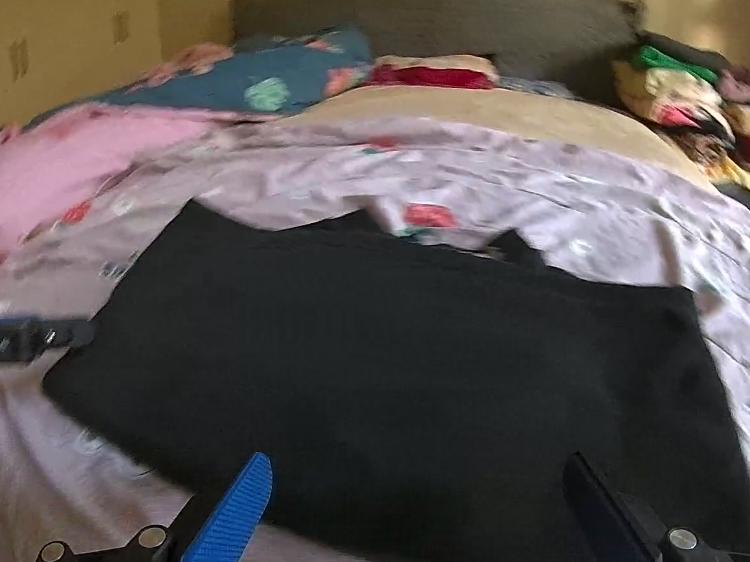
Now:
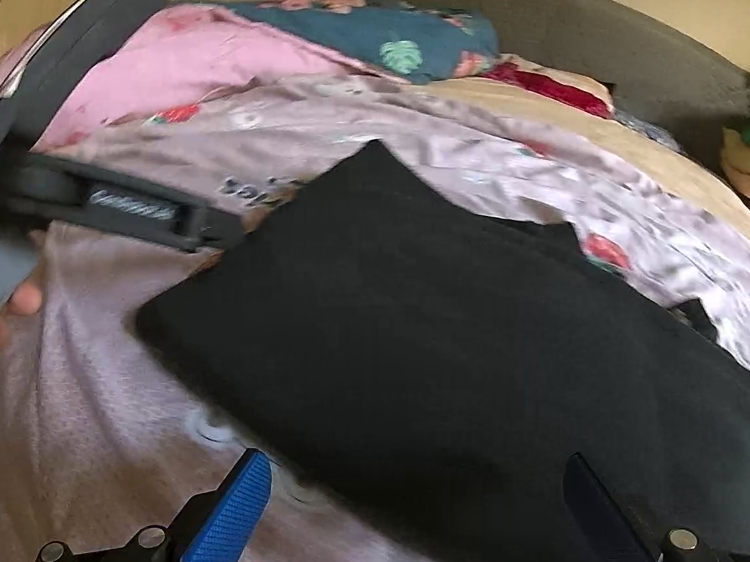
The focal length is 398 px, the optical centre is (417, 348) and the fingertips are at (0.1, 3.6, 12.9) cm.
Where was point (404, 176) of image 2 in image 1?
[217, 220]
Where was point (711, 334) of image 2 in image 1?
[532, 258]
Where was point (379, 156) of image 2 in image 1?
[194, 211]
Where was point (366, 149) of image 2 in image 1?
[184, 209]
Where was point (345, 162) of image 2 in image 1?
[169, 226]
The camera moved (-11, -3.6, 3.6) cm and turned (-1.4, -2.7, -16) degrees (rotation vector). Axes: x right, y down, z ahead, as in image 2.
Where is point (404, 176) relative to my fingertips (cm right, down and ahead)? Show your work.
In image 1: (217, 220)
Lens distortion: too large to triangulate
Estimated depth ≈ 26.0 cm
Right of the camera ≈ -0.9 cm
Down from the camera ≈ -12.0 cm
Offset = (right, down, depth) - fingertips = (-0.9, -12.0, 26.0) - (0.1, 3.6, 12.9) = (-1.0, -15.6, 13.1) cm
Is that point where the fingertips would close? no
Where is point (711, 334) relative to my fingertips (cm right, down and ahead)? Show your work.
In image 1: (532, 258)
Lens distortion: too large to triangulate
Estimated depth ≈ 24.3 cm
Right of the camera ≈ 22.4 cm
Down from the camera ≈ -1.1 cm
Offset = (right, down, depth) - fingertips = (22.4, -1.1, 24.3) - (0.1, 3.6, 12.9) = (22.3, -4.7, 11.4) cm
Is that point where the fingertips would close? no
